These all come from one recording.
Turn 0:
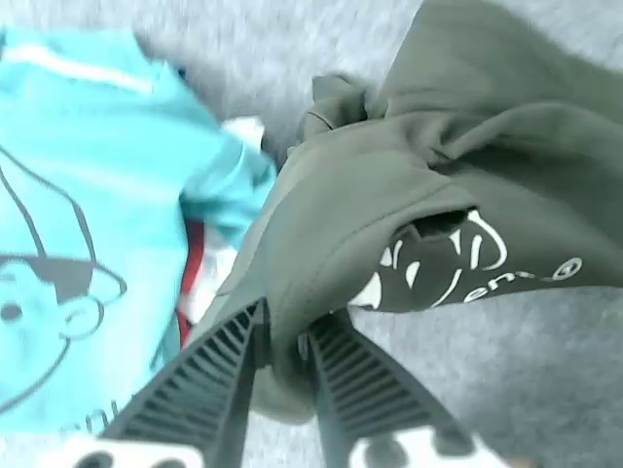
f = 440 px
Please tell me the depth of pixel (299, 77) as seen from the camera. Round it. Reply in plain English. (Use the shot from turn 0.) Pixel (299, 77) sits about 11 inches away.
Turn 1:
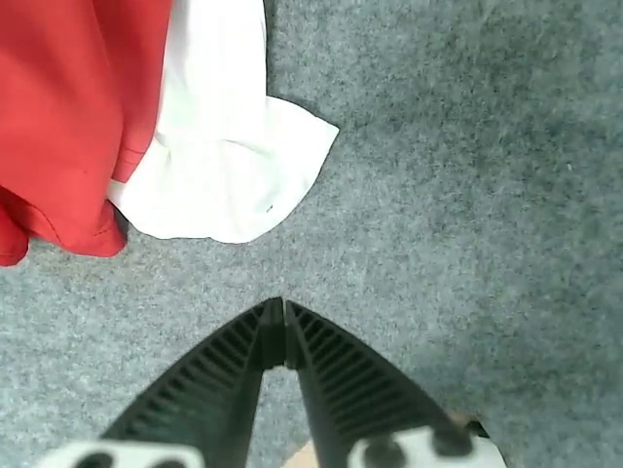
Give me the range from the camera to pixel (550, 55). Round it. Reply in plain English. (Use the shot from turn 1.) Depth: 8 inches.
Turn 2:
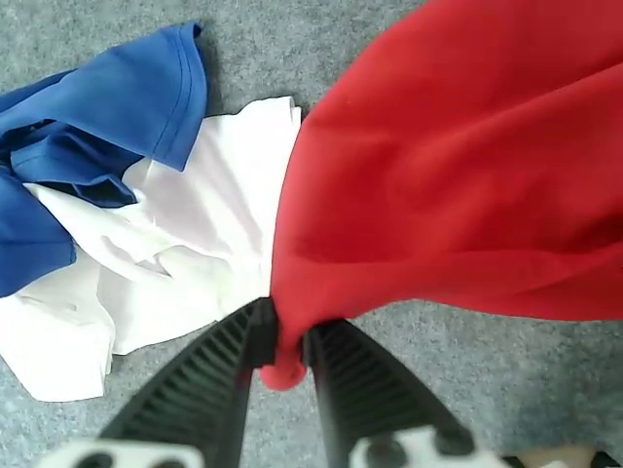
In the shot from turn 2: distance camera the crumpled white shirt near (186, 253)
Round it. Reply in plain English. 9 inches or so.
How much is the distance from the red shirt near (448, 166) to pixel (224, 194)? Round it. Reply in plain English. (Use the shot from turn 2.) Roughly 5 inches in a straight line.
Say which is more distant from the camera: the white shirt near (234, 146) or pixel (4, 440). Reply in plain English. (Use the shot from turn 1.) It would be pixel (4, 440).
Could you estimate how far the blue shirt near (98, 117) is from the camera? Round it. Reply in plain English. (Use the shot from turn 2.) Roughly 8 inches from the viewpoint.
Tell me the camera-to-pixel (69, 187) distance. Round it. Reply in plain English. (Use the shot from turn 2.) 8 inches from the camera.
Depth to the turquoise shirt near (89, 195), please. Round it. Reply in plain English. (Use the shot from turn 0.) I'd say 8 inches.
